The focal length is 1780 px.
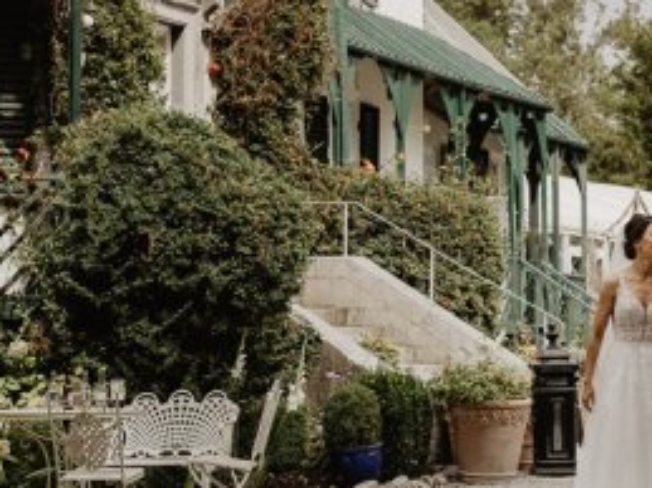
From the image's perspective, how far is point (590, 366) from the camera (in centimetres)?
1040

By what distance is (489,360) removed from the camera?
54.7 ft

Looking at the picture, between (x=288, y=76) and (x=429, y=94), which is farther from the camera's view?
(x=429, y=94)

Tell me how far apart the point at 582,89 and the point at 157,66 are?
41.0 meters

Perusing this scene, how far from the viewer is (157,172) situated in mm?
13950

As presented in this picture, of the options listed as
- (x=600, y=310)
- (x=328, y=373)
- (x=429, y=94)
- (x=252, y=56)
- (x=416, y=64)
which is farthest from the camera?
(x=429, y=94)

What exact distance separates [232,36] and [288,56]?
0.65 m

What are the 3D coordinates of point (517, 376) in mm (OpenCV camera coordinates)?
(1755, 1213, 16265)

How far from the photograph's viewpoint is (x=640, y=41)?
5665 centimetres

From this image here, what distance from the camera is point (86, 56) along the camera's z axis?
57.1 ft

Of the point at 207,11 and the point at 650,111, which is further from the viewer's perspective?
the point at 650,111

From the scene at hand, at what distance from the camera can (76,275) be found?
13.9m

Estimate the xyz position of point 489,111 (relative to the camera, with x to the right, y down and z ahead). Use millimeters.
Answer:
(2731, -2207, 29708)

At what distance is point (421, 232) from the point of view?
20.1 metres

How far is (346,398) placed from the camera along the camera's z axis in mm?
15103

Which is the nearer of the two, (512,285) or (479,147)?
(512,285)

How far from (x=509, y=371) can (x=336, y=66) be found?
588cm

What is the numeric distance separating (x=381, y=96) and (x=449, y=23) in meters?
6.47

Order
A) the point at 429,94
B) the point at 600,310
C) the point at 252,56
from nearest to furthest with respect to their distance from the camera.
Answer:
the point at 600,310
the point at 252,56
the point at 429,94

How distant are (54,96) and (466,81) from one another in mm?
9945

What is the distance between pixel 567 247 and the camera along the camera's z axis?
126ft

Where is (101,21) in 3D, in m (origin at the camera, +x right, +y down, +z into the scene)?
(-2.16, -2.15, 17.46)

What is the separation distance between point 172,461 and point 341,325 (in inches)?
275
